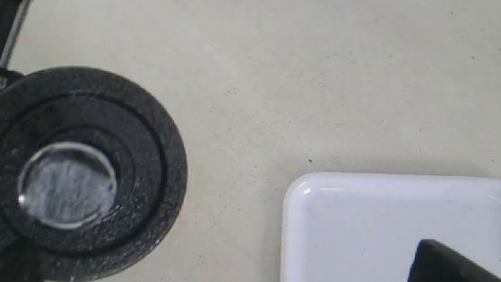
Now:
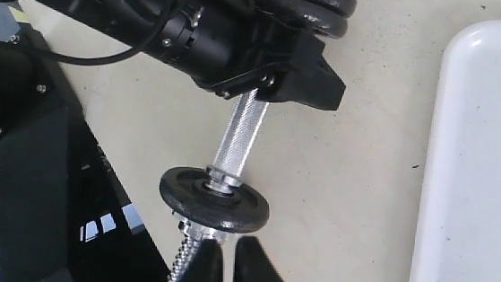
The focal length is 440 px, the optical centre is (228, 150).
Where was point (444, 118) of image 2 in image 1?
[291, 256]
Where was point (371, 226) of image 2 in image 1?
out of view
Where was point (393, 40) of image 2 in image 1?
[245, 187]
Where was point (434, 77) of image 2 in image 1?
[279, 219]
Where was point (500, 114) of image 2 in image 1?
[334, 250]
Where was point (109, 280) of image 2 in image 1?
out of view
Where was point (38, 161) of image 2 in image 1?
out of view
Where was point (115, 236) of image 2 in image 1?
out of view
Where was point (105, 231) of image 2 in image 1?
out of view
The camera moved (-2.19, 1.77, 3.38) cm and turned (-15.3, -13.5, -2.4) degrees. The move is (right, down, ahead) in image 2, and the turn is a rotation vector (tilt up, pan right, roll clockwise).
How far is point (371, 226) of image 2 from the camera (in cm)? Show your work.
In image 1: out of view, so can't triangulate
Depth ~ 35.6 cm
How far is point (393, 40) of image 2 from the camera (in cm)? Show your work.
In image 1: (245, 187)
Lens distortion: small
Without the rotation = (245, 187) rotated by (15.3, 13.5, 2.4) degrees = (354, 70)
Disparity in x = 354 - 393 = -39 px
Pixels from centre = 354 - 228 = 126 px
Depth = (focal length * move right - pixels from centre * move ahead) / disparity = (440 * (-2.19) - 126 * 3.38) / (-39) = (-963.6 - 425.88) / (-39) = -1389.48 / (-39) = 35.6 cm
